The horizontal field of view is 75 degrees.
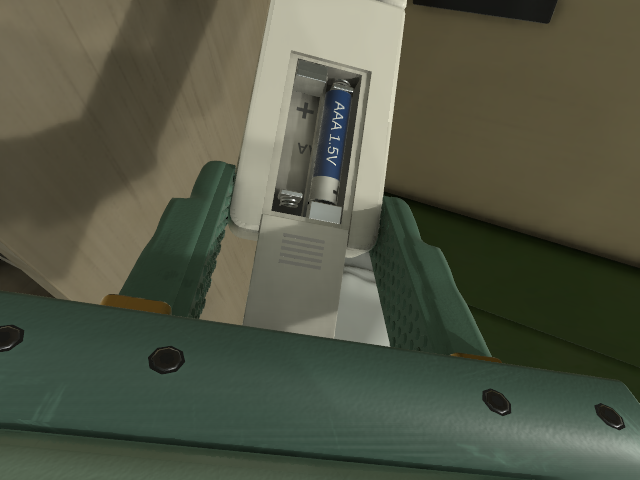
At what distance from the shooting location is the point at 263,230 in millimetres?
136

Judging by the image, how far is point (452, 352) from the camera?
90 millimetres

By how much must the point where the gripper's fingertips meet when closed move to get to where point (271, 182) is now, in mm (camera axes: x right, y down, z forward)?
(-11, -6, -12)

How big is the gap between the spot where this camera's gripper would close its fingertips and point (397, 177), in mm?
409

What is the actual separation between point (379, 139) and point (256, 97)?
4.5 centimetres

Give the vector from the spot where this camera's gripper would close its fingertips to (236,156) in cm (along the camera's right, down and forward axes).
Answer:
(-5.7, -4.9, 16.0)

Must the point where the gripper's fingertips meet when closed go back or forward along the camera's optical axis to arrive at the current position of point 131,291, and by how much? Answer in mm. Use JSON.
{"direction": "back", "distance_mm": 69}

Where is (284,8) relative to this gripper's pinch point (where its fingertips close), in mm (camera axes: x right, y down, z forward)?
(-7, -70, -2)

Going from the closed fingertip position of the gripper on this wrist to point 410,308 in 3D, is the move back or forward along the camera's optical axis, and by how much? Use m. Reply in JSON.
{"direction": "back", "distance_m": 0.046}

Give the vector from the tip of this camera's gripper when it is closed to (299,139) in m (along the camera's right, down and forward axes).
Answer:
(-0.002, -0.025, 0.005)

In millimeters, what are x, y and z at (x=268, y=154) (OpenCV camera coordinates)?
(-17, -29, 140)

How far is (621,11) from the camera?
307 millimetres

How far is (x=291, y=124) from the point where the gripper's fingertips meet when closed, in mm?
31

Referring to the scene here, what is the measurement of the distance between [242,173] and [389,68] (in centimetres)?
6.9

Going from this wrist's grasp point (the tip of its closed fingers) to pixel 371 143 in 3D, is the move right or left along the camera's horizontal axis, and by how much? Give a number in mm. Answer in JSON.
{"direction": "right", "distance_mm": 24}

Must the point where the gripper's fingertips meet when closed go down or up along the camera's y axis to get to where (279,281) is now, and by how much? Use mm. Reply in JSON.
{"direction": "down", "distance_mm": 27}

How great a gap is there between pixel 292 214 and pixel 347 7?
0.080 m

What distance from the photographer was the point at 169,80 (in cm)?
22.9

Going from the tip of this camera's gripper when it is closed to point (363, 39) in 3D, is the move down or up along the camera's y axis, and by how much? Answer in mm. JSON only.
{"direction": "up", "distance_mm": 61}

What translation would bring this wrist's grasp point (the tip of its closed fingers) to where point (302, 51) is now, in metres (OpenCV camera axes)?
(-0.001, -0.054, -0.004)
